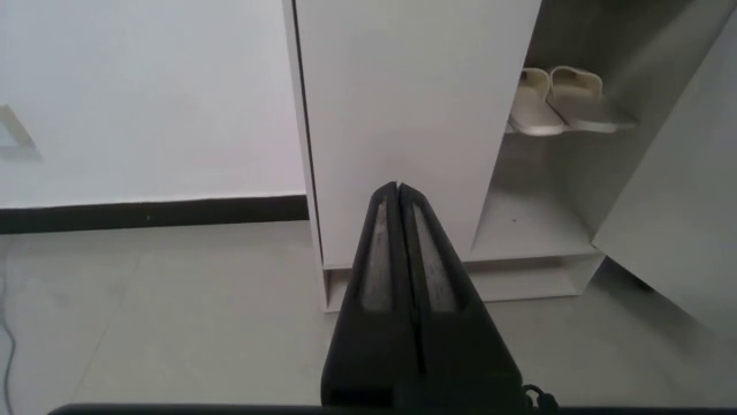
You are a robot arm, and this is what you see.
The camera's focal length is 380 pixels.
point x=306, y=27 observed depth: 14.0in.
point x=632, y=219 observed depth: 22.7in.
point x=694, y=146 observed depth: 18.8in.
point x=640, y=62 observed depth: 21.5in.
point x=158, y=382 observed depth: 24.5in.
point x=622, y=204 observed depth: 22.8in.
